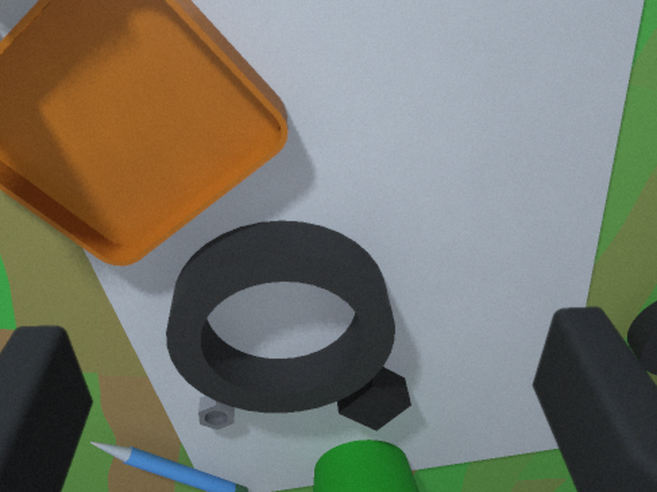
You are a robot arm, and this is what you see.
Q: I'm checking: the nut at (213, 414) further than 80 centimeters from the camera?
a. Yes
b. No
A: b
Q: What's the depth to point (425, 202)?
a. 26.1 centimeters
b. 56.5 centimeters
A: a
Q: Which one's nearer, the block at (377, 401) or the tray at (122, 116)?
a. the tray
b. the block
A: a
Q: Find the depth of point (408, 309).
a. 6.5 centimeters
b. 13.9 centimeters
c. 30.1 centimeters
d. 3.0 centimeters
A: c
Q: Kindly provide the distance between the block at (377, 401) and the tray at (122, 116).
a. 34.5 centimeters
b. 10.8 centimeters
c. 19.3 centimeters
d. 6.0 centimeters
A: c
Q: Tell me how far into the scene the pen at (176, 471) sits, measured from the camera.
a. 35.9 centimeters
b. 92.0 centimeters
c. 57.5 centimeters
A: a
